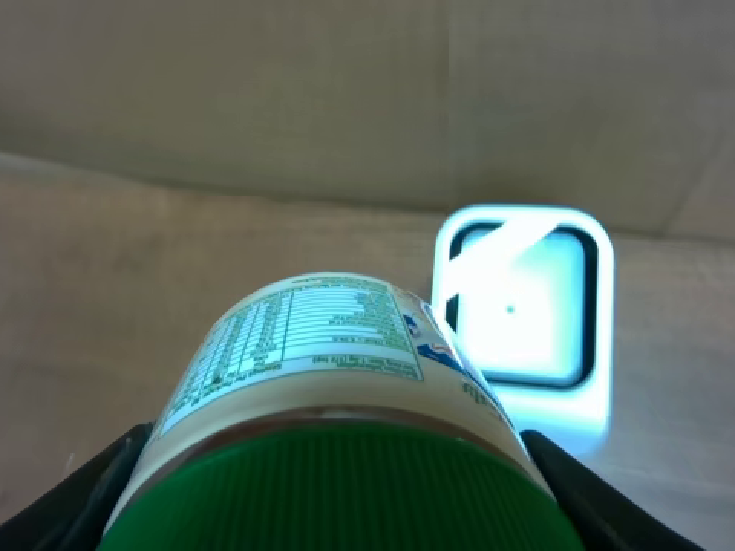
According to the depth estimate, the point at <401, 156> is 338mm from the camera.
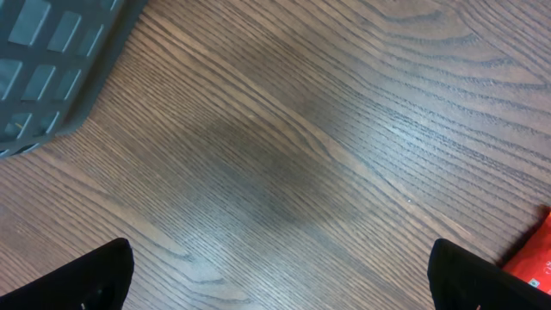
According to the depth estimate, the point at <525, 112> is 207mm from the camera.
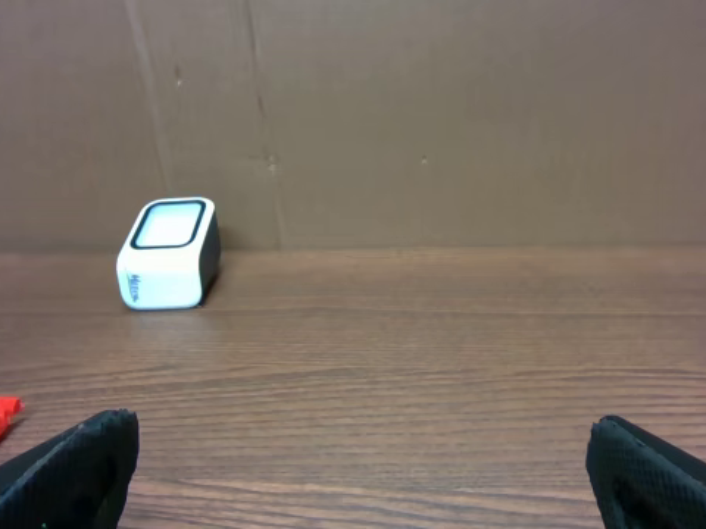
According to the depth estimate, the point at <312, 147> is 596mm from the camera.
